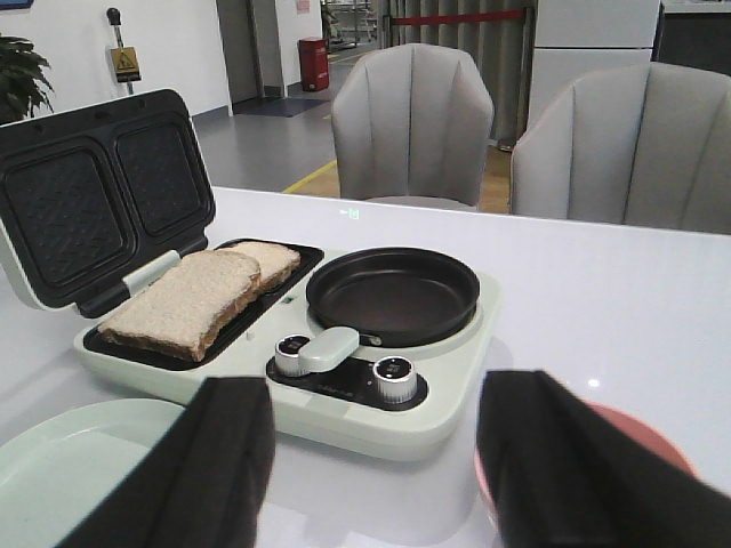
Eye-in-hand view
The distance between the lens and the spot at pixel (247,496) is 0.084 metres.
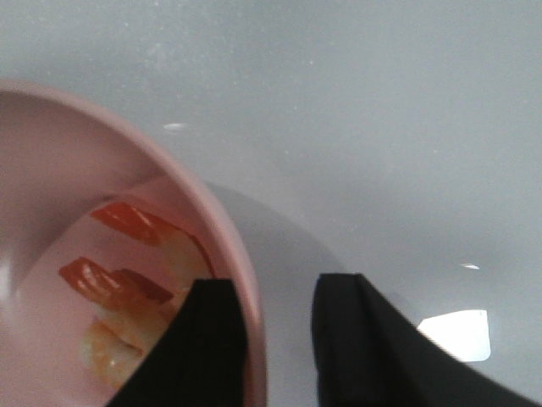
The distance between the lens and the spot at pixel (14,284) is 0.152 metres.
